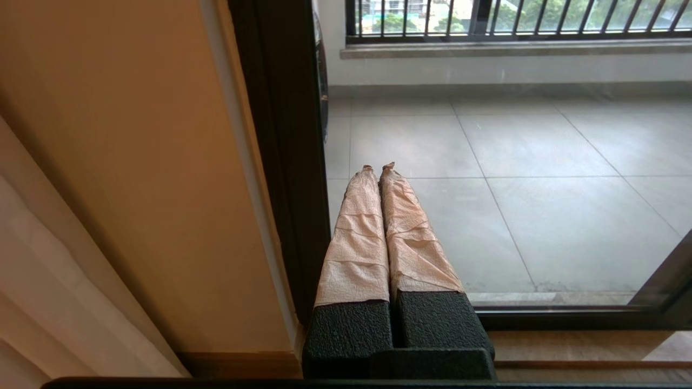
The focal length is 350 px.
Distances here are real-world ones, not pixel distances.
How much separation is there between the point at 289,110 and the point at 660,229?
148.6 centimetres

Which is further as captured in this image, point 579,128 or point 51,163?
point 579,128

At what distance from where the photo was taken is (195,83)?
1.354 feet

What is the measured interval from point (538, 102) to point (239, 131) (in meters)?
2.044

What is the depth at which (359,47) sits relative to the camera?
208.1 cm

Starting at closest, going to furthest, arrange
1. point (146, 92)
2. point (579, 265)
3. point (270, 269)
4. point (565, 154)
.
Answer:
point (146, 92) → point (270, 269) → point (579, 265) → point (565, 154)

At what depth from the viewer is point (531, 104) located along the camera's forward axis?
2.009 m

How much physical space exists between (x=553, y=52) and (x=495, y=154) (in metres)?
0.837

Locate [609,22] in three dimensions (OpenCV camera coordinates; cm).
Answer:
(150.6, -101.6, 198.9)

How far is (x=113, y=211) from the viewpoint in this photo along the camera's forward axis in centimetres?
54.1

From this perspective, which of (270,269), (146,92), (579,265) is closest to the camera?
(146,92)

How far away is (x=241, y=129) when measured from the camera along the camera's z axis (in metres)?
0.500

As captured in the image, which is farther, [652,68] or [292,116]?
[652,68]

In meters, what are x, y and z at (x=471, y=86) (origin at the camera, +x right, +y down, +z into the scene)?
(0.764, -0.691, 2.145)

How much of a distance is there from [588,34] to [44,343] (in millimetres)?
2648

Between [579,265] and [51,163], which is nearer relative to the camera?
[51,163]

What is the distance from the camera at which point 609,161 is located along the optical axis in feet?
5.266

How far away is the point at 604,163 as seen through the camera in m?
1.593

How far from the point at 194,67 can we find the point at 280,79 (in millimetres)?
135

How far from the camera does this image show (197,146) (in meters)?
0.469

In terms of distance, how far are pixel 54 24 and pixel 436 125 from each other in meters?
1.728

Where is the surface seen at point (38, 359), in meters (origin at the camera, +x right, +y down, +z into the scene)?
(-0.431, 0.224, 0.486)

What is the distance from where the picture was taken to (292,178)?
628 millimetres
